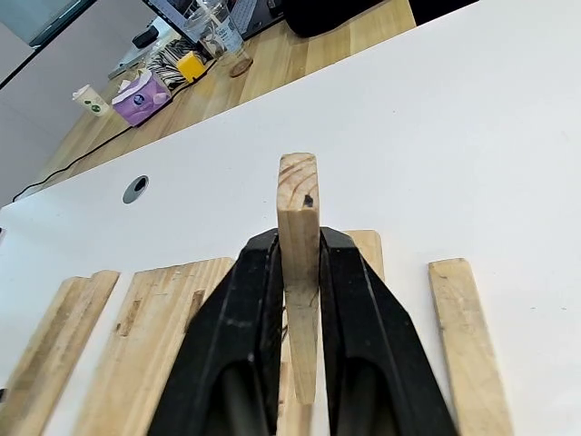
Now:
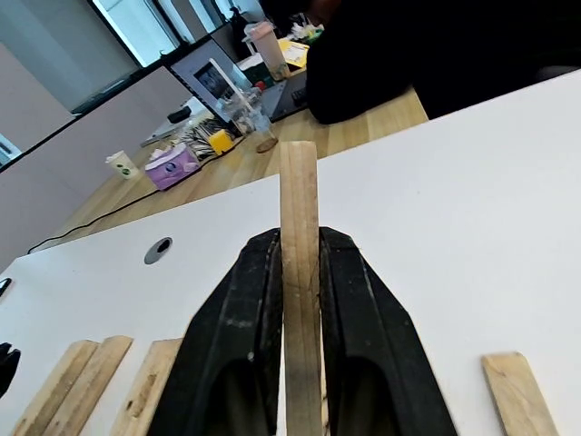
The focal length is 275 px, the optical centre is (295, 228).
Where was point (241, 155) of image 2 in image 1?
[213, 81]
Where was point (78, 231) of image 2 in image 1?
[57, 175]
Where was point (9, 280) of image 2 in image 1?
[0, 229]
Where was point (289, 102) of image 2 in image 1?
[264, 12]
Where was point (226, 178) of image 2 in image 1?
[199, 108]
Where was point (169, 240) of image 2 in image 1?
[145, 178]
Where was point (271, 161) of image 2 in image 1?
[246, 86]
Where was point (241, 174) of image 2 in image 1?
[214, 103]
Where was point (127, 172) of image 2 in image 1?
[97, 108]
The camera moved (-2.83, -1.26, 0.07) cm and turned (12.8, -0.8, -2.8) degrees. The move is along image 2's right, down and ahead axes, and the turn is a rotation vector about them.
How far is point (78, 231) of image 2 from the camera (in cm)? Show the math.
Match in image 1: (57, 175)
Lens distortion: small
With the camera's turn undone = (57, 175) rotated by (-12.8, 0.8, 2.8) degrees = (70, 226)
Disparity in x = 70 − 78 = -8 px, too small to triangulate
Estimated depth ≈ 84.4 cm
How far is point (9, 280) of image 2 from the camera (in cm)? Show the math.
Match in image 1: (0, 229)
Lens distortion: small
With the camera's turn undone = (0, 229) rotated by (-12.8, 0.8, 2.8) degrees = (1, 276)
Disparity in x = 1 − 9 = -8 px, too small to triangulate
Estimated depth ≈ 74.5 cm
